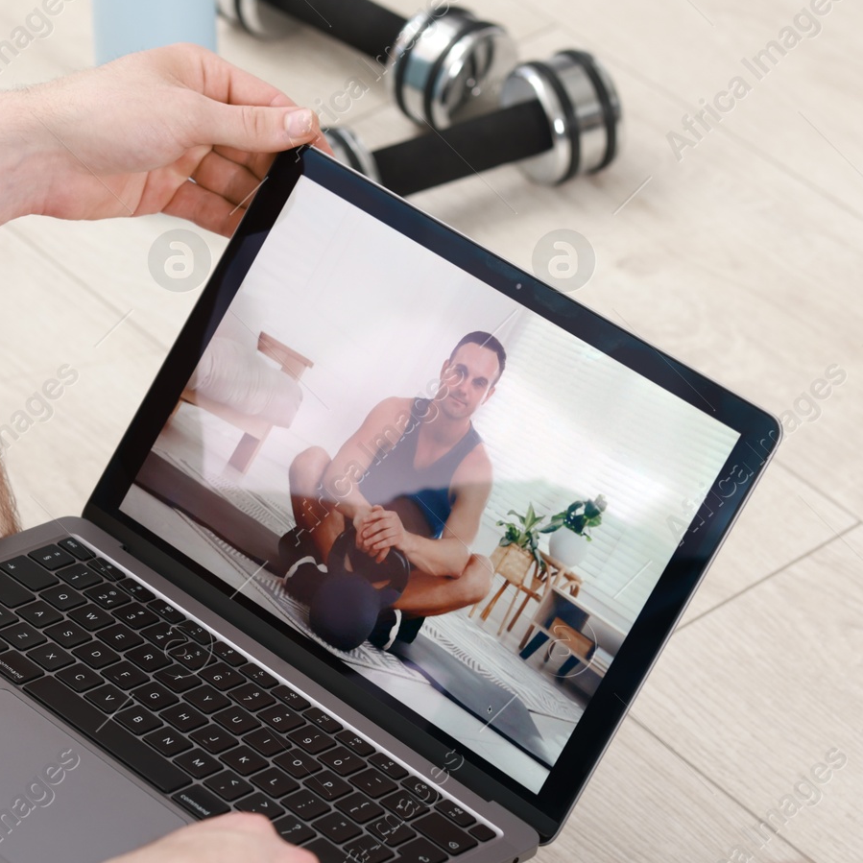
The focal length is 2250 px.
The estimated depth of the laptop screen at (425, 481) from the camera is 97.4 centimetres.
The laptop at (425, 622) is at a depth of 97.2 centimetres.
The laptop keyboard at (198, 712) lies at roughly 96.9 centimetres from the camera.
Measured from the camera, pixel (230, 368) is 102.1 centimetres away.
